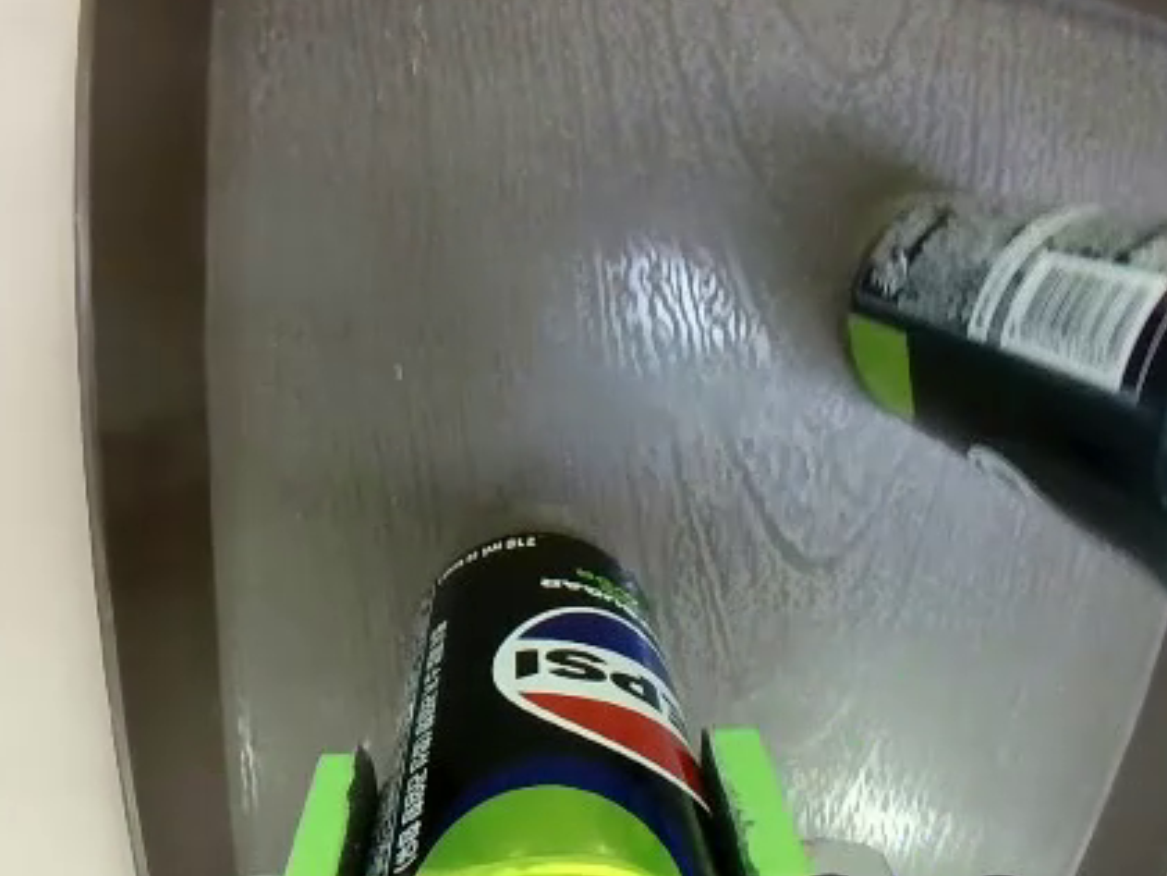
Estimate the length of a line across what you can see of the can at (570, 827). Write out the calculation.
Physical size ~ 4.2 cm
Edge pixels: (373, 835), (708, 822)
Apparent size = sqrt((708 - 373)**2 + (835 - 822)**2) = 335 px
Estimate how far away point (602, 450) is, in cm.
21.0
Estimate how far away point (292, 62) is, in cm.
17.8
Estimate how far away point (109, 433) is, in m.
0.182
